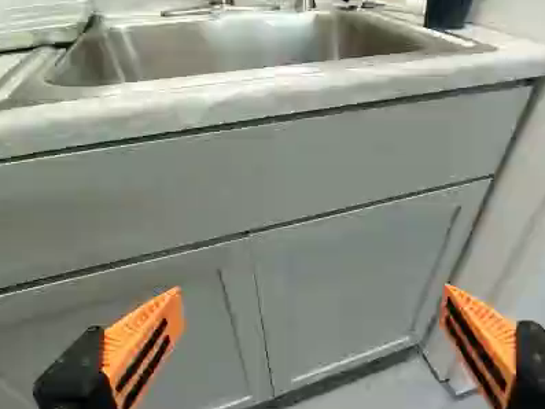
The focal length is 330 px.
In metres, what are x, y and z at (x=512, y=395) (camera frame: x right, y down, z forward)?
(0.085, 0.068, 0.104)

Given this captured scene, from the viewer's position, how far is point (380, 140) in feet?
1.451

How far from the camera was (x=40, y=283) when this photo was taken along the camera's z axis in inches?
17.04

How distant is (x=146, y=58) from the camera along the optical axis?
0.738 meters

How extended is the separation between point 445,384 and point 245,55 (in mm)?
985

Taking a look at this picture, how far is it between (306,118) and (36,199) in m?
0.311

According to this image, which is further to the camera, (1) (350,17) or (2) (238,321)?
(1) (350,17)

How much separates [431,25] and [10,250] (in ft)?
2.319

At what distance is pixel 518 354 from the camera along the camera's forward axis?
0.349 feet

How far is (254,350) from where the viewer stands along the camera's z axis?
61.2 centimetres

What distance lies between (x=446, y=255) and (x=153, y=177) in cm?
53.3

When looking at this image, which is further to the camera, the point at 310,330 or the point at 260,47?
the point at 260,47

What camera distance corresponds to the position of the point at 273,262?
50.3 centimetres

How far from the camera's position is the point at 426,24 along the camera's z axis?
1.894 feet

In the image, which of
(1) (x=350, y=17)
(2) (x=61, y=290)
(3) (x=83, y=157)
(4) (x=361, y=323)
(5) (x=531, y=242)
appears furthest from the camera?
(1) (x=350, y=17)

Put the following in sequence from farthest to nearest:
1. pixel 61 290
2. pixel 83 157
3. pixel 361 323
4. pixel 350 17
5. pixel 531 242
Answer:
pixel 350 17, pixel 361 323, pixel 531 242, pixel 61 290, pixel 83 157

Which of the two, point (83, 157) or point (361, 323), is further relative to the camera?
point (361, 323)

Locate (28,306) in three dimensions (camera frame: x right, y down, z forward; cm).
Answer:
(-30.5, 13.0, 43.9)

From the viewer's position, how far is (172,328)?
174 millimetres

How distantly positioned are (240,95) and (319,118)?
0.097m

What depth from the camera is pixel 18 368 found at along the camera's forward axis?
48.3 centimetres

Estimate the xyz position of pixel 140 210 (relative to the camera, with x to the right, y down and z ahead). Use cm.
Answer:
(-15.6, 0.8, 41.3)

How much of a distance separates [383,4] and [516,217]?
54.3 cm
